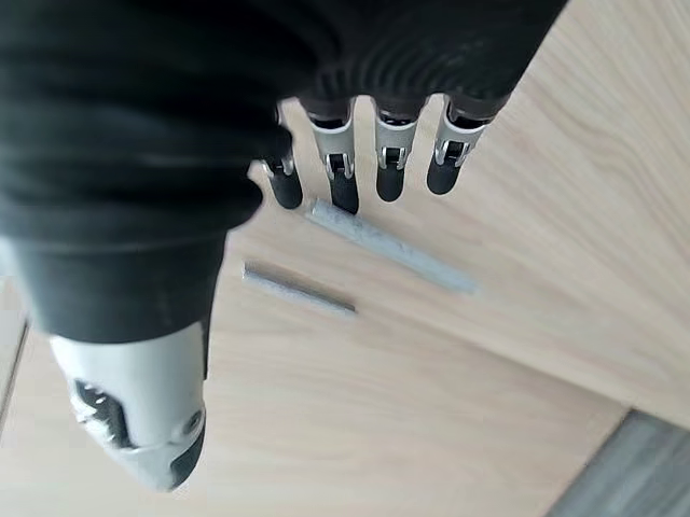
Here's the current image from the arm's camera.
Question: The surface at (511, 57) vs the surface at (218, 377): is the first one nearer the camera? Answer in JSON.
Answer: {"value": true}

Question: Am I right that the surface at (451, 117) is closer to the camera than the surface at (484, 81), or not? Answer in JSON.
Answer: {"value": false}

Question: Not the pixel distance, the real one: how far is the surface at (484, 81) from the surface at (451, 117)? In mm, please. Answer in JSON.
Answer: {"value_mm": 58}

